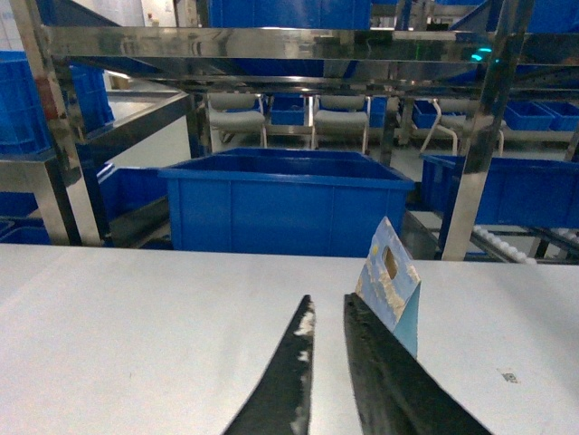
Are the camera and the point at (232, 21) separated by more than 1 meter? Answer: No.
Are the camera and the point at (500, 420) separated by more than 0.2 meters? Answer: Yes.
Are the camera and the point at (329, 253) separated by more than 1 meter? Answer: No.
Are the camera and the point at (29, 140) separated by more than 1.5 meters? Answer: No.
